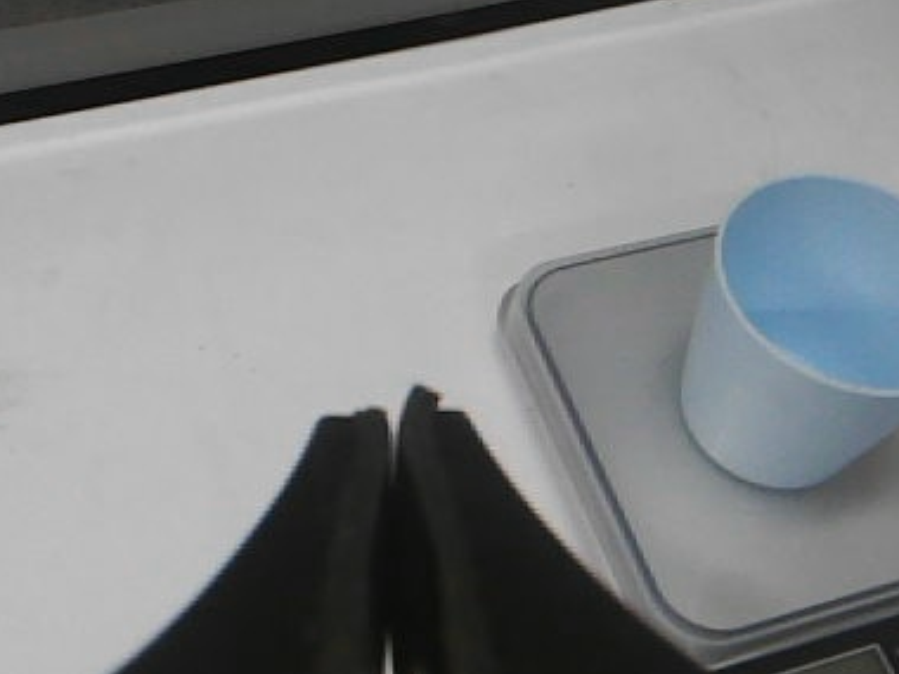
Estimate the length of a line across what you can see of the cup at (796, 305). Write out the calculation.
Actual span: about 7.1 cm
Edges: (726, 220), (896, 426)
Span in the image = sqrt((896 - 726)^2 + (426 - 220)^2) = 267 px
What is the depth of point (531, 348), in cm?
40.0
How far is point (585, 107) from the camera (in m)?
0.518
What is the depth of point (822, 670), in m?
0.354
